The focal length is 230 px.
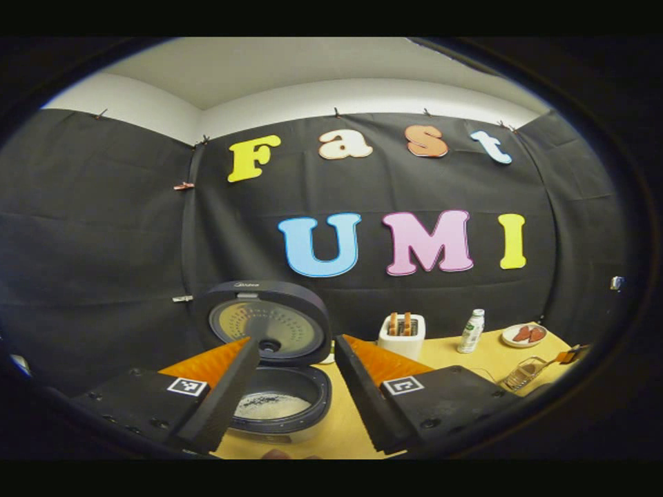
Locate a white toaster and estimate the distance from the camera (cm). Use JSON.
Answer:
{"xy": [400, 334], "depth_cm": 57.0}

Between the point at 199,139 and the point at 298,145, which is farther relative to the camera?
the point at 199,139

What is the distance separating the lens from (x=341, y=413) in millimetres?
358

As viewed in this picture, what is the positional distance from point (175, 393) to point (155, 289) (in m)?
1.104

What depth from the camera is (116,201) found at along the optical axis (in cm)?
61.0

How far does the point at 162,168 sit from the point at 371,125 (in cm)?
111.1

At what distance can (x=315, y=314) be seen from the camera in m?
0.301

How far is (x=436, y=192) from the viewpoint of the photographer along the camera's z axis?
819 millimetres

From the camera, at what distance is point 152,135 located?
2.459 ft

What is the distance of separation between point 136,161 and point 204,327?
1049 millimetres

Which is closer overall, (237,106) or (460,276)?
(460,276)

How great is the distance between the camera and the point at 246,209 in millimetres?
963

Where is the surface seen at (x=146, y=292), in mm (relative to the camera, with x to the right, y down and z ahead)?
(-868, 241, 752)

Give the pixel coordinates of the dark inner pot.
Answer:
(271, 404)

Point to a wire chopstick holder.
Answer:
(522,372)

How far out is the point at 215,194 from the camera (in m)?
1.007

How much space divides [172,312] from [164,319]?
64mm

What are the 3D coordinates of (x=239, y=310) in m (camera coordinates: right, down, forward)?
(-0.148, 0.116, 0.323)

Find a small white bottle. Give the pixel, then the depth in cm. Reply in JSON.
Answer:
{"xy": [472, 330], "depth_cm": 54.3}

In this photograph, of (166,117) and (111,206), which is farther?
(166,117)

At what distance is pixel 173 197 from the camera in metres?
0.931
